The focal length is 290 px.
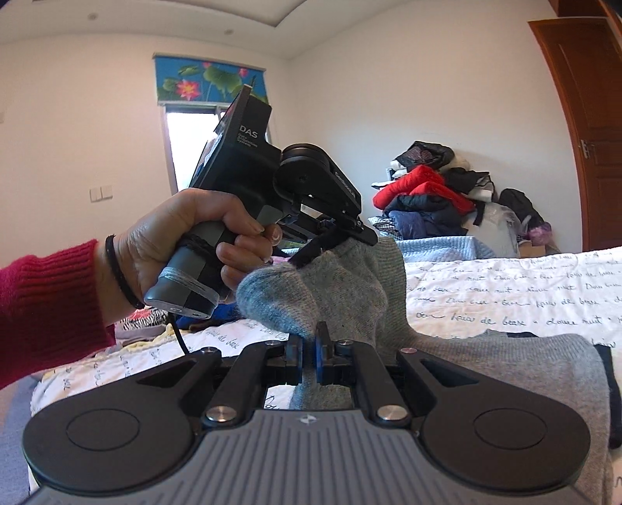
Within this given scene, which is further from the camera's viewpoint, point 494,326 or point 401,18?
point 401,18

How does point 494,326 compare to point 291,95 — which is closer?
point 494,326

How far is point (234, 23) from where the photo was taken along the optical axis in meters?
2.045

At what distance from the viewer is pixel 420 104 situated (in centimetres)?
217.7

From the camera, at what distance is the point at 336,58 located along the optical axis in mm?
2553

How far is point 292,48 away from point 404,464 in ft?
11.897

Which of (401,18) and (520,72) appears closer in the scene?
(520,72)

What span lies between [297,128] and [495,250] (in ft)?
7.744

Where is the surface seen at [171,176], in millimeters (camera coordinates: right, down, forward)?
(-1052, -639, 2018)

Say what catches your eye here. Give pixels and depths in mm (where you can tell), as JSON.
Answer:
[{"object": "red sleeve", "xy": [43, 311]}, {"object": "grey garment", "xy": [505, 365], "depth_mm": 235}, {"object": "sock", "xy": [334, 288]}, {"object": "quilt", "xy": [505, 295], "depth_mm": 418}]

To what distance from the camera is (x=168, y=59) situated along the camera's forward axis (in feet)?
6.241

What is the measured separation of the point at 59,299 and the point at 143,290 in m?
0.064

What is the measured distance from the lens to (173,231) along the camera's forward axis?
18.4 cm

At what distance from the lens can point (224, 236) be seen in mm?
196

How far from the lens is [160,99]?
1.901 metres

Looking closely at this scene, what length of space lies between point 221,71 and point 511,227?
111.13 inches

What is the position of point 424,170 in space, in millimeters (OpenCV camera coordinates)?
(760, -576, 1722)

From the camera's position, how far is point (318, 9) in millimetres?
2064
